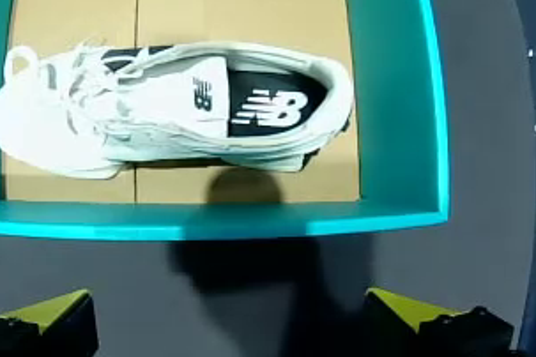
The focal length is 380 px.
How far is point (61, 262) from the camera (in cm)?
33.3
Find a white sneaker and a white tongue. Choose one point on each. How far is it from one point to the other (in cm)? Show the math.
White sneaker: pixel (89, 110), depth ≈ 23.9 cm
White tongue: pixel (183, 92), depth ≈ 24.0 cm
Difference in the image plane ≈ 6.5 cm
Depth difference = 24.0 − 23.9 = 0.1 cm
Distance = √(difference in the image plane² + depth difference²) = √(6.5² + 0.1²) = 6.5 cm
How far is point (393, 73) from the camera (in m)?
0.270
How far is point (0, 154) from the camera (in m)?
0.329
